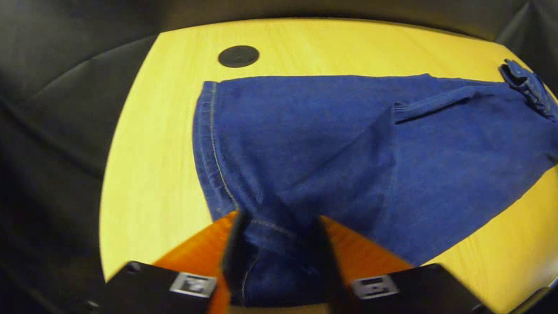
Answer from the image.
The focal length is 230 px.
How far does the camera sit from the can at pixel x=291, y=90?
There isn't a can in this view.
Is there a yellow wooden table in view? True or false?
True
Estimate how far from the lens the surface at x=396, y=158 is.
18.1 cm
